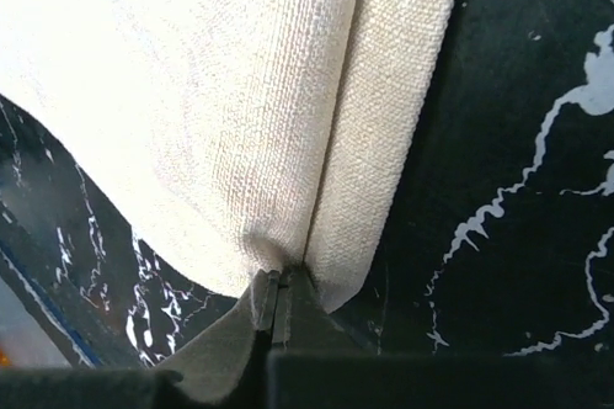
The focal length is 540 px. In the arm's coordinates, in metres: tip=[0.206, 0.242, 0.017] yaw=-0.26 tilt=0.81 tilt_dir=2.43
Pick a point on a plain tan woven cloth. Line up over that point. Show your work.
Plain tan woven cloth: at (211, 42)
Where the gripper would land: (289, 271)
Gap right in the picture ≈ -0.016 m
Gap up in the picture ≈ 0.063 m
Picture right, in the arm's axes = (cos(yaw), sin(yaw)) = (cos(-0.26), sin(-0.26)) = (0.966, -0.257)
Picture up, in the arm's axes = (-sin(yaw), cos(yaw)) = (0.257, 0.966)
Move = gap right × picture right + gap up × picture up = -0.016 × (0.966, -0.257) + 0.063 × (0.257, 0.966) = (0.001, 0.065) m
Goal = tip + move = (0.206, 0.242) + (0.001, 0.065) = (0.207, 0.307) m
Length of the move = √(0.001² + 0.065²) = 0.065 m
Lined up before moving (within 0.02 m)? 0.065 ≥ 0.02, so no
